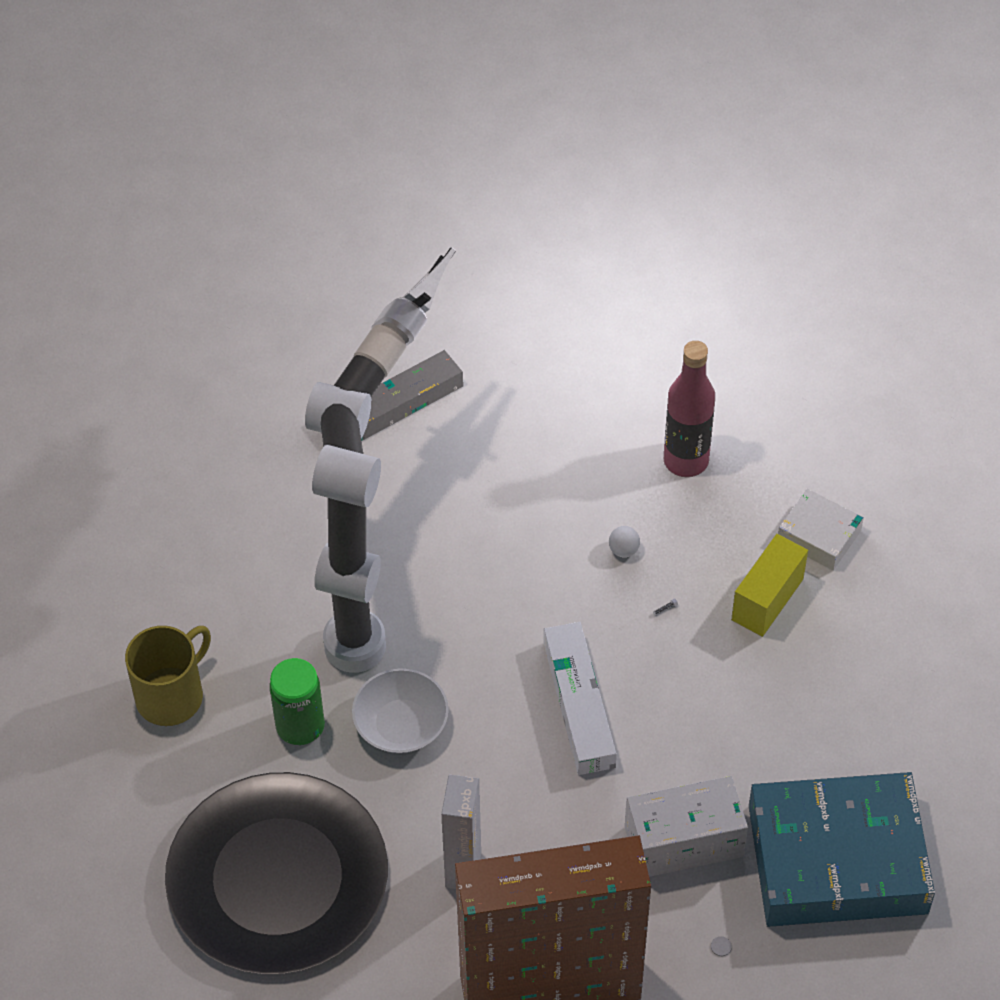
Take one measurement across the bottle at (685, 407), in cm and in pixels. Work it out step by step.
Real span ≈ 5.9 cm
Endpoints: (667, 406), (713, 410)
Span in the image = √((713 − 667)² + (410 − 406)²) = 46 px
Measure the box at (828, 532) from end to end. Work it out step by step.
Real span ≈ 8.7 cm
Endpoints: (793, 508), (849, 546)
Span in the image = √((849 − 793)² + (546 − 508)²) = 68 px
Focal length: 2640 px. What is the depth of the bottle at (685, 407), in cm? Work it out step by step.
Depth = focal length × real span ÷ span in the image = 2640 × 5.9 ÷ 46 = 338.6 cm
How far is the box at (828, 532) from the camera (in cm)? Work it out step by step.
Depth = focal length × real span ÷ span in the image = 2640 × 8.7 ÷ 68 = 337.8 cm
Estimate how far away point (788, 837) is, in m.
3.06
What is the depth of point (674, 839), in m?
3.03
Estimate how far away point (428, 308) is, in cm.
316.5
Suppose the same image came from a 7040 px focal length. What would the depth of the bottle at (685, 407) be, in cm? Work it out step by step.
Depth = focal length × real span ÷ span in the image = 7040 × 5.9 ÷ 46 = 903.0 cm
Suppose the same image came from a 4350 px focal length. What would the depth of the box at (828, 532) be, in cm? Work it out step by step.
Depth = focal length × real span ÷ span in the image = 4350 × 8.7 ÷ 68 = 556.5 cm
